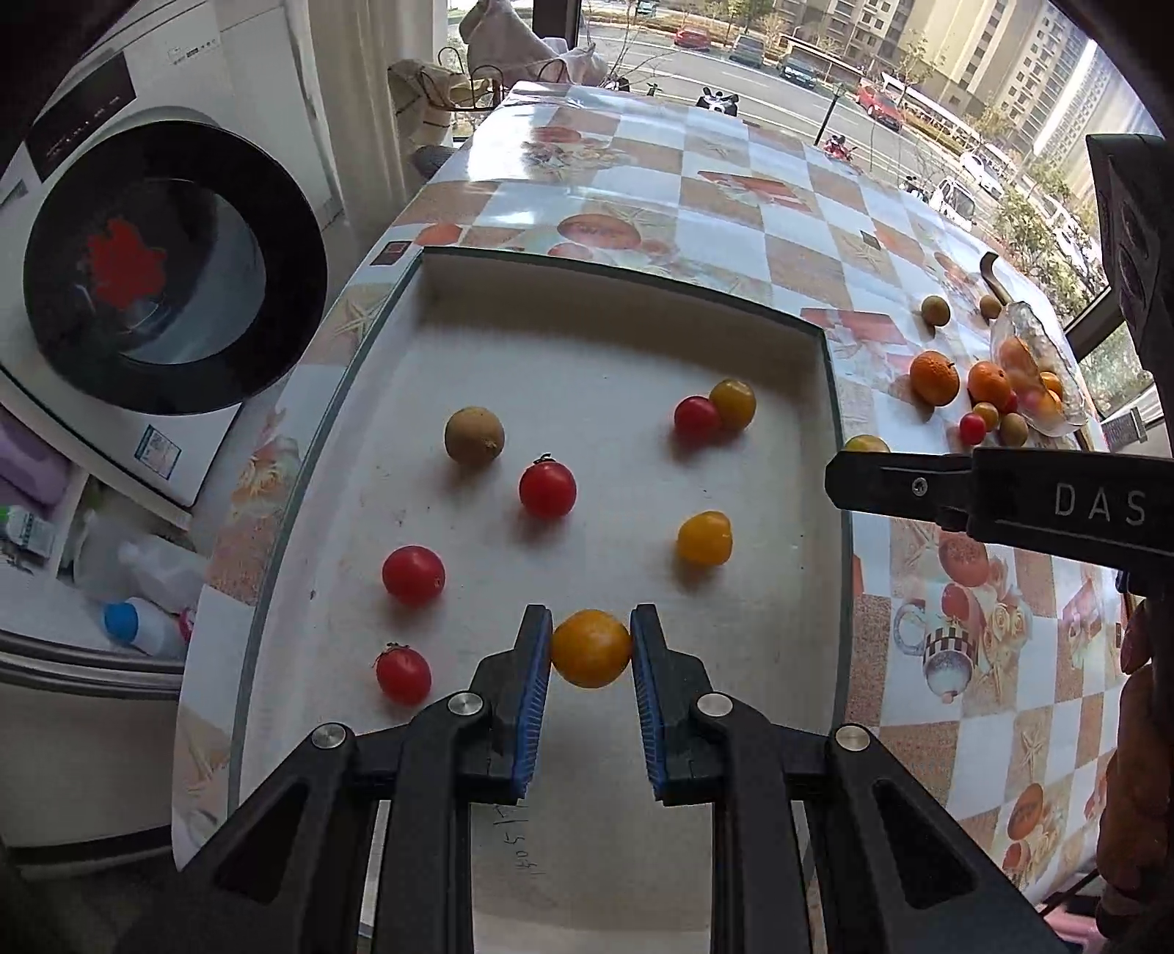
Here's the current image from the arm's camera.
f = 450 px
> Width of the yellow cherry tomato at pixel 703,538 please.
~21 millimeters
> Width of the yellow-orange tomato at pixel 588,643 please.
~21 millimeters
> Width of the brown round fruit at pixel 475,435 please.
~23 millimeters
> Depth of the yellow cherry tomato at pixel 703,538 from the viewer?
~165 millimeters
